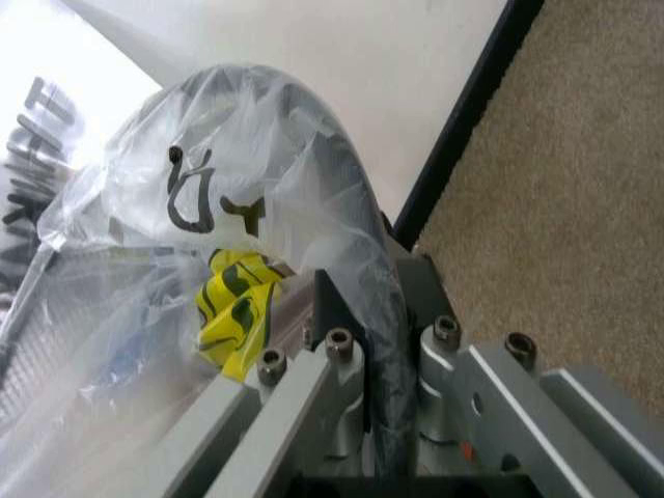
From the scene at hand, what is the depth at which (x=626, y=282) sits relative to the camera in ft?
1.05

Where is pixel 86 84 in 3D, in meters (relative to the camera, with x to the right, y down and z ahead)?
(-0.179, -0.092, 0.250)

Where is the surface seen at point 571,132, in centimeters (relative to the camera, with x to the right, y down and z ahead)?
(27.6, -9.9, 37.8)

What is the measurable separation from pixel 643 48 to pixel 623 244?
155 mm

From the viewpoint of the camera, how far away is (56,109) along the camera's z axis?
0.25m

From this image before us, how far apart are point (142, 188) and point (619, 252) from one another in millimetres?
411

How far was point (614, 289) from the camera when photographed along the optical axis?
12.85 inches

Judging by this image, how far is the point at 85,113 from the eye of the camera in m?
0.25

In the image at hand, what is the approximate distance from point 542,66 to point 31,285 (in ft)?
1.70

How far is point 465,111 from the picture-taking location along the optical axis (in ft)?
1.49

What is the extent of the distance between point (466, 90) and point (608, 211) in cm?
19.4

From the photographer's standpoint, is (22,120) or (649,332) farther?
(649,332)

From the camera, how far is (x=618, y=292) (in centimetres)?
32.4

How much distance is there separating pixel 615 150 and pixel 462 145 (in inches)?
6.71

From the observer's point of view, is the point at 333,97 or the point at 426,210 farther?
the point at 426,210

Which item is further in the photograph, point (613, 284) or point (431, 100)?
point (431, 100)

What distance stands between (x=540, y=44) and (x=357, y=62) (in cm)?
24.0

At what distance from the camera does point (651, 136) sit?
0.33 metres

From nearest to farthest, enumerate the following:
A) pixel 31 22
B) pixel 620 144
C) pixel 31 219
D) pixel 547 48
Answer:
pixel 31 22, pixel 31 219, pixel 620 144, pixel 547 48

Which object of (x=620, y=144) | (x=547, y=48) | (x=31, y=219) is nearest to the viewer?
(x=31, y=219)

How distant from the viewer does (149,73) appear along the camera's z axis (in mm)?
305

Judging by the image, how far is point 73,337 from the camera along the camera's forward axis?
17.3 cm

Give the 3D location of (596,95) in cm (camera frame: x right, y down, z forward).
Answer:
(29.4, -12.6, 36.6)
